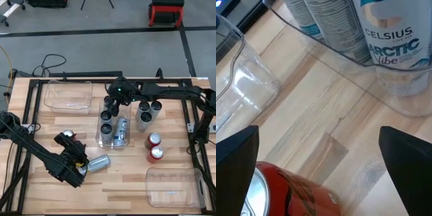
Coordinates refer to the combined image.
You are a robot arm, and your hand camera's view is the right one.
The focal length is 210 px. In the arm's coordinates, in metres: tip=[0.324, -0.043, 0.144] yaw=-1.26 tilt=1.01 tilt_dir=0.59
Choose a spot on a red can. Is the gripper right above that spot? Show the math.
Red can: pixel (283, 189)
Spot straight below the gripper: (367, 192)
Offset right in the picture ≈ -0.041 m
Offset up in the picture ≈ -0.014 m
Picture right, in the arm's axes = (cos(yaw), sin(yaw)) = (cos(-1.26), sin(-1.26)) = (0.306, -0.952)
Picture up, in the arm's axes = (-sin(yaw), cos(yaw)) = (0.952, 0.306)
Move = offset right × picture right + offset up × picture up = -0.041 × (0.306, -0.952) + (-0.014) × (0.952, 0.306) = (-0.026, 0.035) m
Target = tip + move = (0.324, -0.043) + (-0.026, 0.035) = (0.298, -0.008) m
Length of the move = √((-0.026)² + 0.035²) = 0.044 m
Lined up (within 0.02 m)? 0.044 ≥ 0.02, so no
